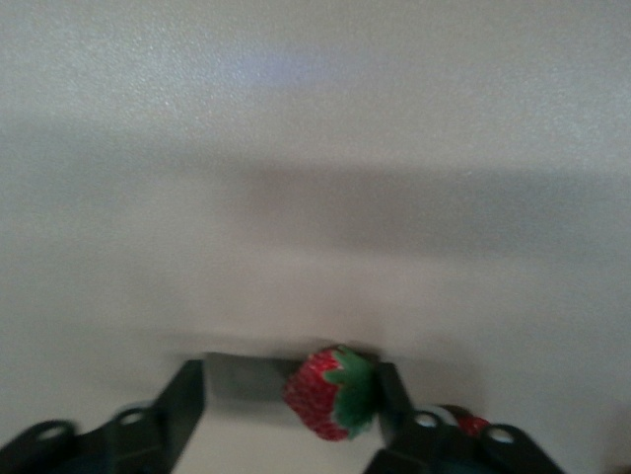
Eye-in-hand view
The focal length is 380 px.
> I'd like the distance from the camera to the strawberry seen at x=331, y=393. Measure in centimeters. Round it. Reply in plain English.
The distance from the camera to the strawberry seen at x=331, y=393 is 14 cm.
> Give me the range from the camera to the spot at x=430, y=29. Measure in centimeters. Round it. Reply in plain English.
The distance between the lens and the spot at x=430, y=29 is 12 cm.
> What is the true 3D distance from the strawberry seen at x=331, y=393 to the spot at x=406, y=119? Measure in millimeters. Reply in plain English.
The segment joining the strawberry seen at x=331, y=393 and the spot at x=406, y=119 has a length of 98 mm.
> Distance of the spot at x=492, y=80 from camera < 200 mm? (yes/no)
Yes
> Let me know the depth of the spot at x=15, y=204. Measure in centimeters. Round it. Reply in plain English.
The distance between the lens and the spot at x=15, y=204 is 14 cm.
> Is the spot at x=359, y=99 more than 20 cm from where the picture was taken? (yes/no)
No
